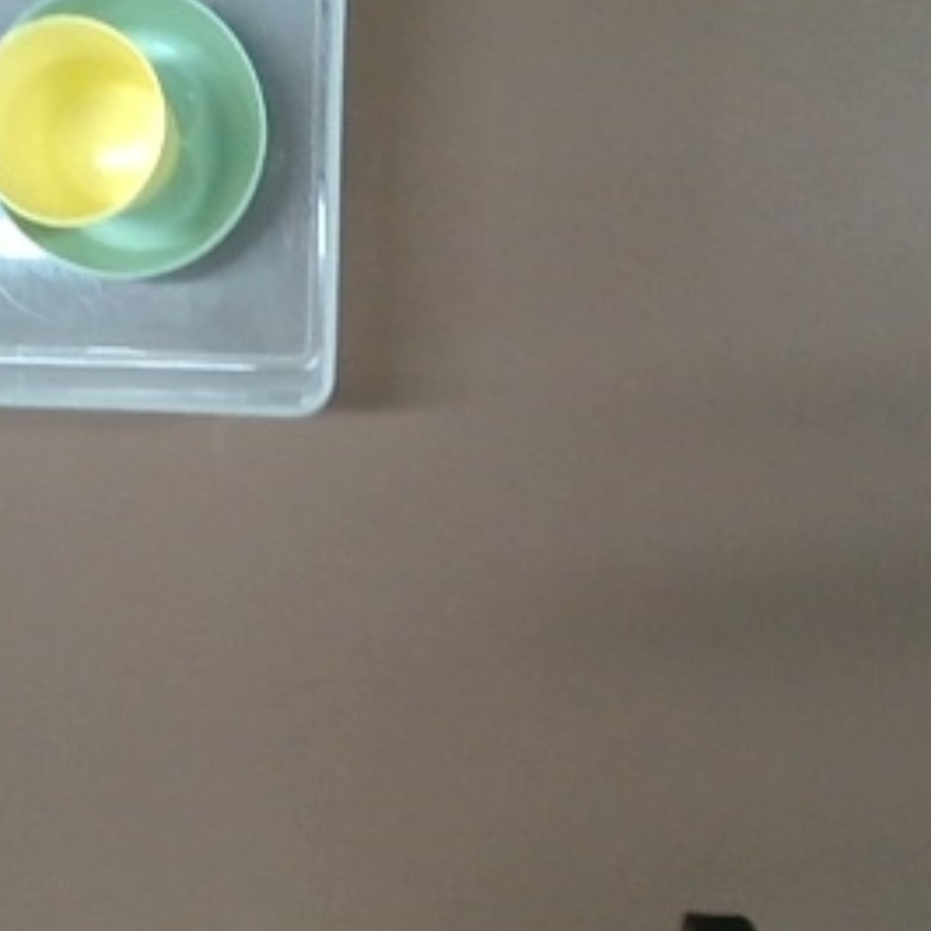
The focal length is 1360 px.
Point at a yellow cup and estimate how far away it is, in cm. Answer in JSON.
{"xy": [68, 103], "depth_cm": 51.8}
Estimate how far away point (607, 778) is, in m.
0.628
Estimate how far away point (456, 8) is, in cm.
58.2
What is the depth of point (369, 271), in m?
0.599
